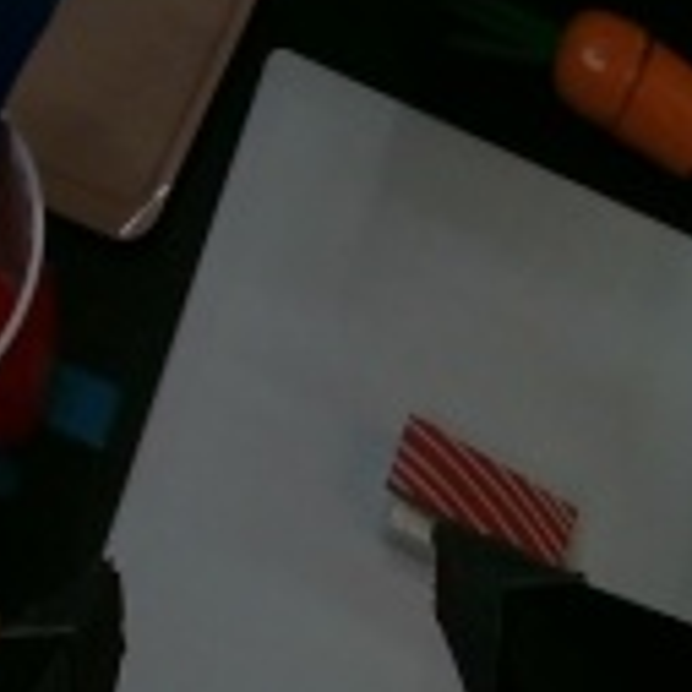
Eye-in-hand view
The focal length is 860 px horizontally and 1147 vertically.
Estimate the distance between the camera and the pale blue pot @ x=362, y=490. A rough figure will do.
I can't tell, because I don't see any pale blue pot.
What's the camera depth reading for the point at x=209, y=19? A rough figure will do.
40 cm
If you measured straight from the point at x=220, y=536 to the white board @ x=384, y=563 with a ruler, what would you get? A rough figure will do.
7 cm
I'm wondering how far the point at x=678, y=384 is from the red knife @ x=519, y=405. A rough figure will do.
I can't see the red knife here.
